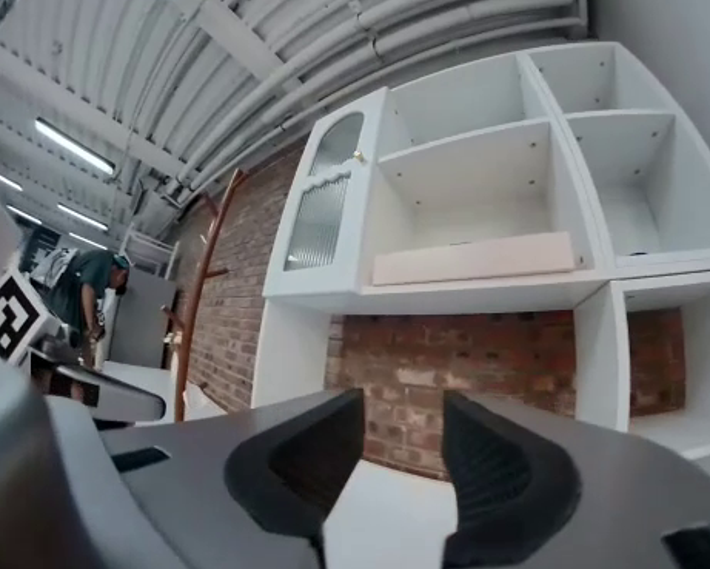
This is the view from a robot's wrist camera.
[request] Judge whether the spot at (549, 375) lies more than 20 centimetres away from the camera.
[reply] yes
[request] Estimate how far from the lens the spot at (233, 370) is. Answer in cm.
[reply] 117.7 centimetres
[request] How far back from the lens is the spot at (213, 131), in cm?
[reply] 151.4 centimetres
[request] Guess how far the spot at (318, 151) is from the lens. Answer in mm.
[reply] 670 millimetres
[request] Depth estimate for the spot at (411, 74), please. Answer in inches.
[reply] 39.4 inches
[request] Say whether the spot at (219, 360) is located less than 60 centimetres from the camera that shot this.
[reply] no
